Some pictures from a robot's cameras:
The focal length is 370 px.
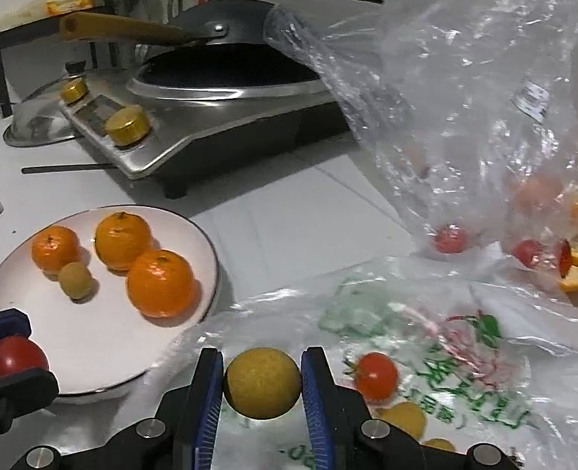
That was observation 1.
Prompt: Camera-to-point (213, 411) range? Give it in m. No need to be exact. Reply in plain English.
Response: 0.09 metres.

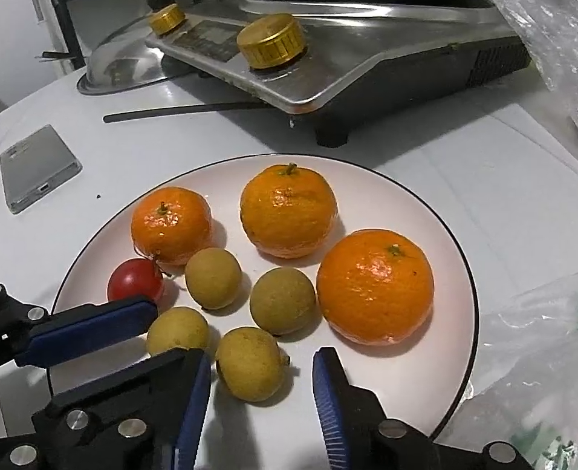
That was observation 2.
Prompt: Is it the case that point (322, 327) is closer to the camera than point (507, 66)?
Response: yes

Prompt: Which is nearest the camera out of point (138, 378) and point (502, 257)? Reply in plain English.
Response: That would be point (138, 378).

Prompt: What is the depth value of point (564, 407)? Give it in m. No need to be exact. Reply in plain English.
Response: About 0.11 metres from the camera.

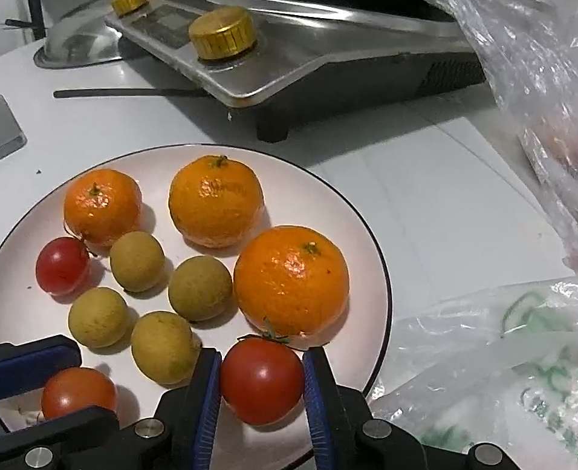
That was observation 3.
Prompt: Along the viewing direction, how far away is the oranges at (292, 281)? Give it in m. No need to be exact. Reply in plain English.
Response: Approximately 0.13 metres.

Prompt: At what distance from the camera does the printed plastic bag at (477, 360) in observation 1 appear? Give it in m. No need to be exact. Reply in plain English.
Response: Close to 0.20 metres.

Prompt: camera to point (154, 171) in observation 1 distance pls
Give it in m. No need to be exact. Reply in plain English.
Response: The camera is 0.28 metres from point (154, 171) in observation 1.

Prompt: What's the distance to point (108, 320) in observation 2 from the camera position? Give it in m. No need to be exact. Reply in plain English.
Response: Close to 0.13 metres.

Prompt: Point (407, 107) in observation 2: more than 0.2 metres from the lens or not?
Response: yes

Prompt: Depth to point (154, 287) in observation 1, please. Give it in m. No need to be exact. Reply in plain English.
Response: Somewhere near 0.21 metres.

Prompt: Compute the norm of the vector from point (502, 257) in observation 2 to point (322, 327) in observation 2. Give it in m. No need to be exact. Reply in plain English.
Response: Somewhere around 0.11 metres.

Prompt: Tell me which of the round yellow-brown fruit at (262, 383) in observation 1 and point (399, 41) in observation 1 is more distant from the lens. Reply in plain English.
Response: It would be point (399, 41) in observation 1.

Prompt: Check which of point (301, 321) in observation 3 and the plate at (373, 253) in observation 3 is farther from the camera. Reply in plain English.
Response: the plate at (373, 253) in observation 3

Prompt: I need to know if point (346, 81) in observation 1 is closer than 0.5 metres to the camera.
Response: yes

